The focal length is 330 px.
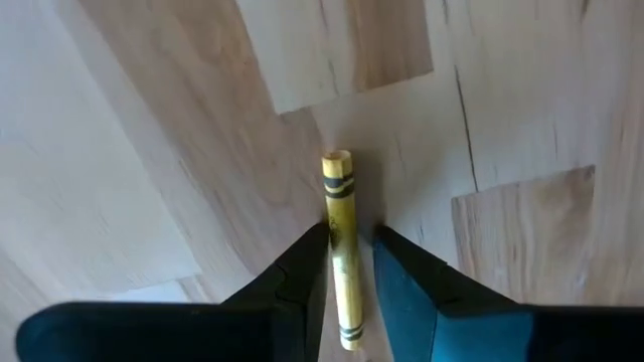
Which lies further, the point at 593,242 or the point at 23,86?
the point at 593,242

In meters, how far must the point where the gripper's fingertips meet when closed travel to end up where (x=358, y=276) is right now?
0.012

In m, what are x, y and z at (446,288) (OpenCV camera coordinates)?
(0.024, 0.020, 0.064)

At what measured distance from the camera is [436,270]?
7.1cm

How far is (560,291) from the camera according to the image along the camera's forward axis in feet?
0.378

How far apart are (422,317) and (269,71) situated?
66 mm

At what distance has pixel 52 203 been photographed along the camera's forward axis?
3.86 inches

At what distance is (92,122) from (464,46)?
9.8cm

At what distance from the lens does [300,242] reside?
87 mm

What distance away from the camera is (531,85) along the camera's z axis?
8.3 centimetres

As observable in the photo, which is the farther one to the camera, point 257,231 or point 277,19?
point 257,231

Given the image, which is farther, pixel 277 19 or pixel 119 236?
pixel 119 236

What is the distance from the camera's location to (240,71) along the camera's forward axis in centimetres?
8.1

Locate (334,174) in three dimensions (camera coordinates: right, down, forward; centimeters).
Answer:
(0.3, -0.2, 8.9)

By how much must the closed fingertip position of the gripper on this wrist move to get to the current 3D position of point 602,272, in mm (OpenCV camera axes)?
(86, 11, 1)

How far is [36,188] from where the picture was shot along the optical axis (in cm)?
9.6

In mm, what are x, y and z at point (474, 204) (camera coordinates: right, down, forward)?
(46, 6, 99)

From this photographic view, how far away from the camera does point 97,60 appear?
0.261 ft

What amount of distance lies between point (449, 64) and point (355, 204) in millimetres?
45

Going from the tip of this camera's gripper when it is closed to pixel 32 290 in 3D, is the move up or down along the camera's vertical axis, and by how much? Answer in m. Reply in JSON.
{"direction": "down", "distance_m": 0.019}

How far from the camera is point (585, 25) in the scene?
76 mm

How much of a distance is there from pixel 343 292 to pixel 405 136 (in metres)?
0.055

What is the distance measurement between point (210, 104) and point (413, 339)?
0.074m

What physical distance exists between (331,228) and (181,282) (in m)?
0.057

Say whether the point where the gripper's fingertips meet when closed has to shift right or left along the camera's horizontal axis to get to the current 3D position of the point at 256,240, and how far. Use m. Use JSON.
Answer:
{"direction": "left", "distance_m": 0.032}
